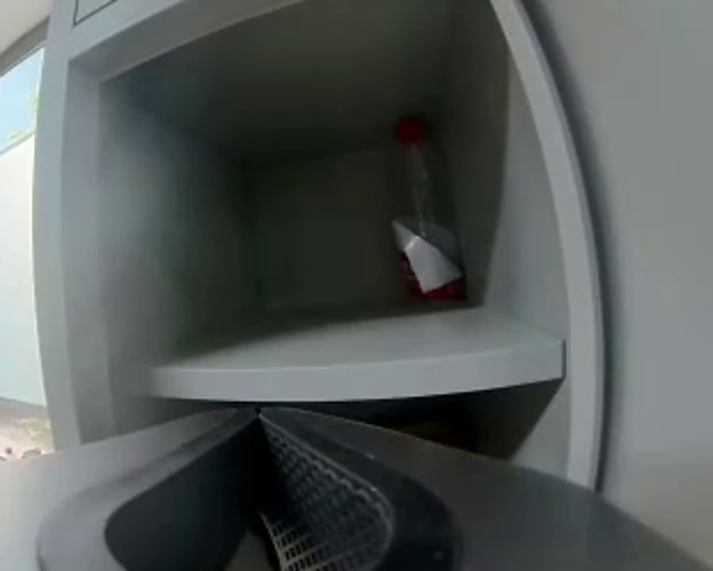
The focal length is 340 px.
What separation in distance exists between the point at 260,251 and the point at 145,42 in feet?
1.354

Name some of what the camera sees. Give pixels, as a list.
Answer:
- clear bottle (418, 228)

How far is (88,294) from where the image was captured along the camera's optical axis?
6.41 inches

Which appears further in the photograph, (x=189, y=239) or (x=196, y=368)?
(x=189, y=239)

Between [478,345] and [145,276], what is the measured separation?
0.826 feet

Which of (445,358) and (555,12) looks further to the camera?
(445,358)

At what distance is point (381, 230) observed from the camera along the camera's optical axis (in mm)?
528

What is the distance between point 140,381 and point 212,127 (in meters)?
0.296

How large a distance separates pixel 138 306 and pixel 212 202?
195mm

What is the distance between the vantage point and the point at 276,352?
0.247 meters

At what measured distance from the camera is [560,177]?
0.124 metres

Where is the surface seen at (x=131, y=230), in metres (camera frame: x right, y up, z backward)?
(-0.179, 0.041, -0.236)

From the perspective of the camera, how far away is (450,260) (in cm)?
39.3

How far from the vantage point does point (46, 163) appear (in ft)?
0.464

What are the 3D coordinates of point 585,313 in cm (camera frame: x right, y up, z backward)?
(8.5, -1.2, -12.4)

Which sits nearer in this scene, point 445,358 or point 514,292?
point 445,358

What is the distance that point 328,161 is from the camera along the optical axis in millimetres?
528

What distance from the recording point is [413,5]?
21.5 centimetres
